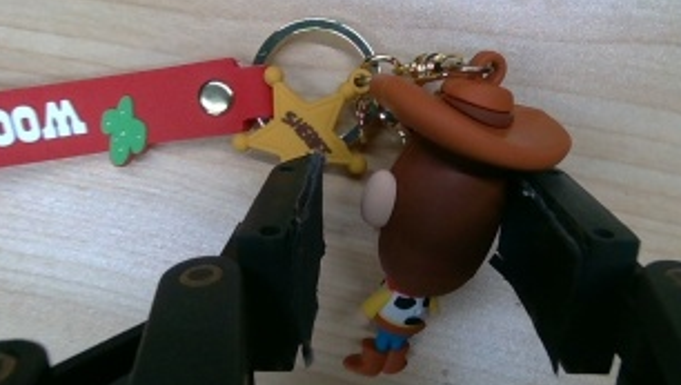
Along the camera's viewing axis, pixel [653, 101] is 4.5 inches out.
For pixel [277, 363] versus pixel [285, 101], closer to the camera is pixel [277, 363].
The distance between the camera and pixel [332, 350] comes out to 4.8 inches.
